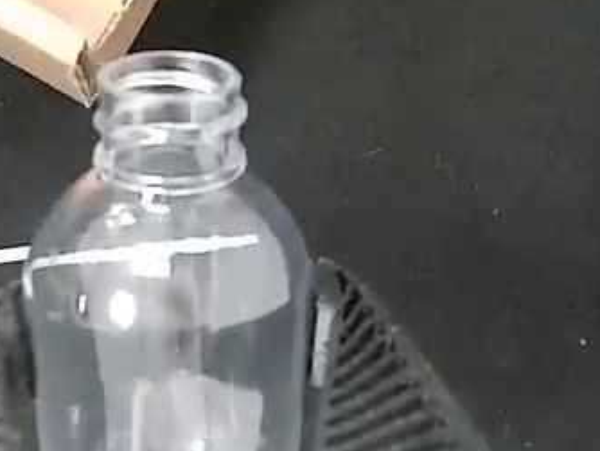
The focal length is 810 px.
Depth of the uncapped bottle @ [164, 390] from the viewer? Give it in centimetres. It's 11.7 centimetres away.
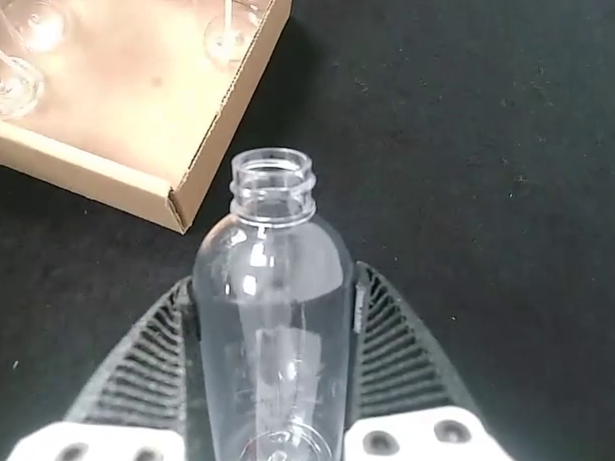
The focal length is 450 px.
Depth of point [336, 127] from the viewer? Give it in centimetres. It's 24.8 centimetres away.
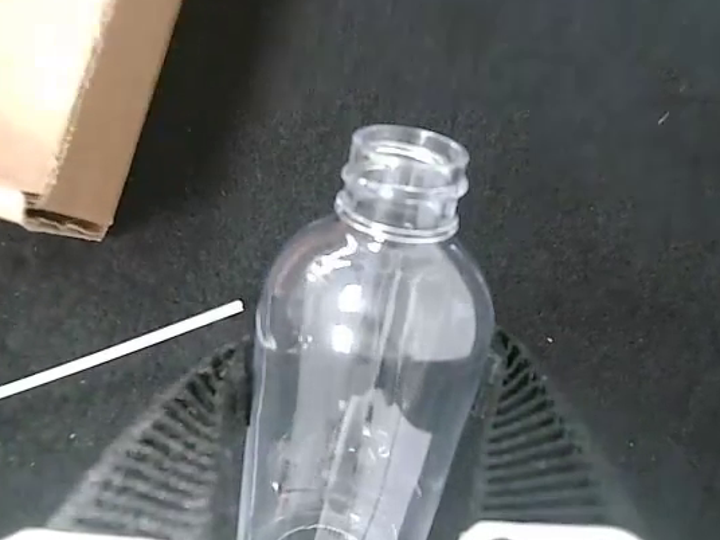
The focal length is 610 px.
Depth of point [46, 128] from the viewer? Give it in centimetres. It's 18.6 centimetres away.
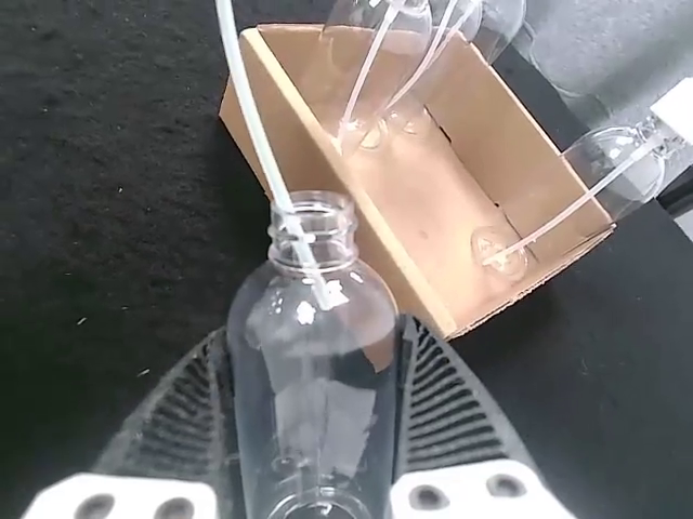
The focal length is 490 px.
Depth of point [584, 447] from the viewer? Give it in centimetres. It's 24.0 centimetres away.
